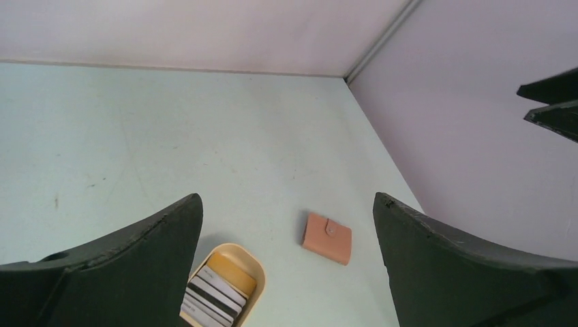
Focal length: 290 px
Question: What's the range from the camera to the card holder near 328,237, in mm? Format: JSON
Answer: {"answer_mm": 585}

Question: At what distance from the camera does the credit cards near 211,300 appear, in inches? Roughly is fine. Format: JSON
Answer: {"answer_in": 17}

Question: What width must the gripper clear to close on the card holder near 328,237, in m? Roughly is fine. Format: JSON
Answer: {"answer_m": 0.11}

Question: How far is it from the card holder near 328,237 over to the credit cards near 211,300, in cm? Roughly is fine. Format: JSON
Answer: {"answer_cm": 26}

